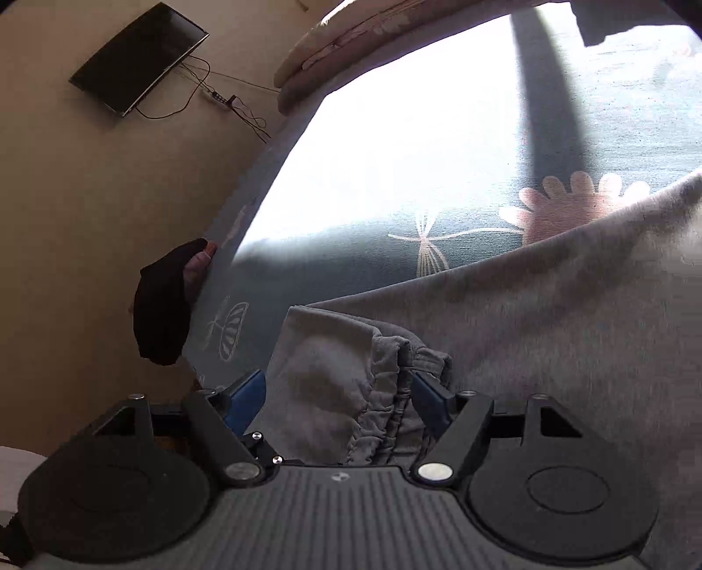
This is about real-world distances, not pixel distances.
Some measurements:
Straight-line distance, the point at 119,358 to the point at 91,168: 0.954 m.
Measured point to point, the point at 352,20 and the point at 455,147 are 0.813 m apart.
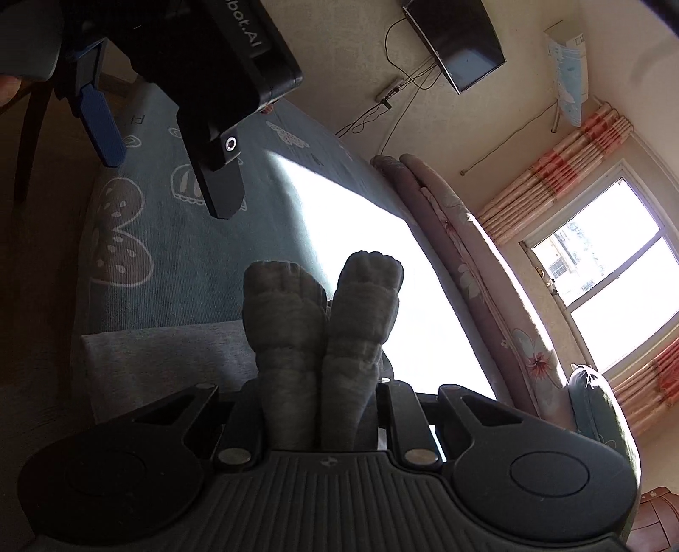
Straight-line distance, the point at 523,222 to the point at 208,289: 2.625 m.
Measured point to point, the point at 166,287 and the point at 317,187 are 0.403 m apart.
